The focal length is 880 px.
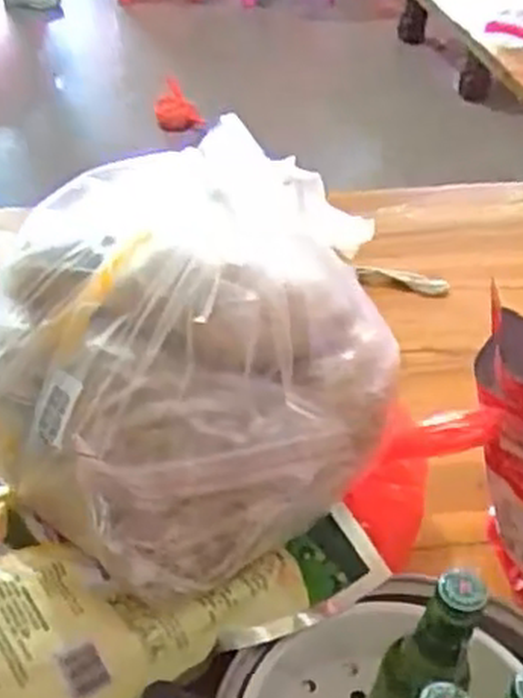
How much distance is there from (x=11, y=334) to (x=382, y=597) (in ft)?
1.03

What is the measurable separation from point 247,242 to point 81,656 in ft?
0.91

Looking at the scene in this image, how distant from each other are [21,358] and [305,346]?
0.622ft

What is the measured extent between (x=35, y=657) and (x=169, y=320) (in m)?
0.21

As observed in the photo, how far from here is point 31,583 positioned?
53.5 centimetres

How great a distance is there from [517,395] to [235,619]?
0.772 feet

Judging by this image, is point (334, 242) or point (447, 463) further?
point (447, 463)

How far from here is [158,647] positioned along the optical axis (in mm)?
528

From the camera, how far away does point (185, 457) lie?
51.8cm

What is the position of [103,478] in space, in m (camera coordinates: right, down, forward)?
(-0.091, 0.075, 0.505)

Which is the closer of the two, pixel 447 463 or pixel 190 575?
pixel 190 575

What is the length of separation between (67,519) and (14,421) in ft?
0.26

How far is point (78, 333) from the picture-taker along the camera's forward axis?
55.4cm

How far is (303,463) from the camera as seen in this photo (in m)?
0.55

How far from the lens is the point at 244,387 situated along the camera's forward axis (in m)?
0.56

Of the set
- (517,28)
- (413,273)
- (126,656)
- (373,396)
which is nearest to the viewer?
(126,656)

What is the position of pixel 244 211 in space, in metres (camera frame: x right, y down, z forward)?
(-0.010, -0.083, 0.555)

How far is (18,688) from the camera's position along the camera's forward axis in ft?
1.65

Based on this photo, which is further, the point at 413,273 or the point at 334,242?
the point at 413,273

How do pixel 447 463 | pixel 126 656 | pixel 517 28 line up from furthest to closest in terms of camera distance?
pixel 517 28 → pixel 447 463 → pixel 126 656

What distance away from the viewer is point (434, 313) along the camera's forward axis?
0.99 meters

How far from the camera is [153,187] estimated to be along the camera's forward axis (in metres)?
0.57

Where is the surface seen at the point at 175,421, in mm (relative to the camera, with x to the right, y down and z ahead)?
(-53, 44, 539)
